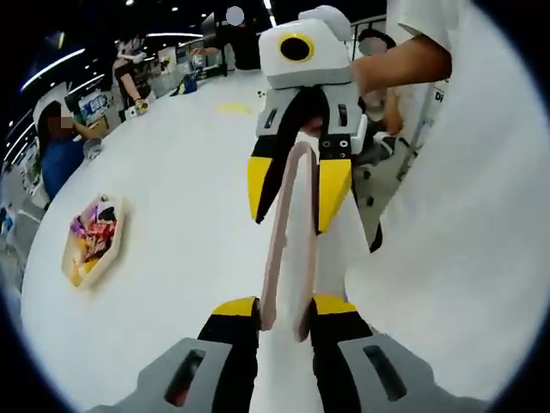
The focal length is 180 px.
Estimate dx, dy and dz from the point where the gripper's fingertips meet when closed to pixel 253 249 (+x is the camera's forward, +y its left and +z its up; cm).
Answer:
(9.5, 2.9, 0.3)

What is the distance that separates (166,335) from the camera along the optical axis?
14.1 centimetres

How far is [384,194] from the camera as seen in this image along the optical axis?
54.11 inches

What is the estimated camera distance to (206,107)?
0.61 metres

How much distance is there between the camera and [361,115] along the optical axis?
4.51 inches

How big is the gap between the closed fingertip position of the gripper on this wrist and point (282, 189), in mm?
65

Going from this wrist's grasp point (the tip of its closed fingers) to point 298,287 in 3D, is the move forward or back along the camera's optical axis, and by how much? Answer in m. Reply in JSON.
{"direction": "forward", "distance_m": 0.064}

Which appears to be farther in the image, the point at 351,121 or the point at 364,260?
the point at 364,260

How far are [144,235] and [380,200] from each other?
1.51 meters

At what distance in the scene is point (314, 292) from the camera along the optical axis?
7.23 inches

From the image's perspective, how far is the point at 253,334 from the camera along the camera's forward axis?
66 mm

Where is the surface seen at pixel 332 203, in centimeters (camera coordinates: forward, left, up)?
(10.6, -3.1, 0.5)

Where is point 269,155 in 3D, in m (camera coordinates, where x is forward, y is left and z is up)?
(0.129, 0.008, 0.041)

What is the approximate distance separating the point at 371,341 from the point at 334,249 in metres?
0.17

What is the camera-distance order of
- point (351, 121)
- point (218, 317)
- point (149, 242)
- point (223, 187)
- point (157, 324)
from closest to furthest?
point (218, 317) → point (351, 121) → point (157, 324) → point (149, 242) → point (223, 187)

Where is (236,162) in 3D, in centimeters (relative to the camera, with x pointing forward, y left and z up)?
(34.0, 8.4, 9.6)

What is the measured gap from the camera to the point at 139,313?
15.1 centimetres

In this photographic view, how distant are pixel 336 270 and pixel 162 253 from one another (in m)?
0.23

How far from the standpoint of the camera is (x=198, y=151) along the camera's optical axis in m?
0.38

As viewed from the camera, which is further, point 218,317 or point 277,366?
point 277,366

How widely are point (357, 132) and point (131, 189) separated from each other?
423 mm

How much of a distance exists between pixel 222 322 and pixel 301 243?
163mm

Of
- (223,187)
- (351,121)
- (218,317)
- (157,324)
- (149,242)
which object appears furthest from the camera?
(223,187)

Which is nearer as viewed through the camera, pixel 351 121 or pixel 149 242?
pixel 351 121

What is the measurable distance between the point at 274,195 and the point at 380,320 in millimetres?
179

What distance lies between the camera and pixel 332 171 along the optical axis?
0.11 meters

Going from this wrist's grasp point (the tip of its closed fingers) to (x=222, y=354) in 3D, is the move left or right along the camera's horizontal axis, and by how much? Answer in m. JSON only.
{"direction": "left", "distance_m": 0.018}
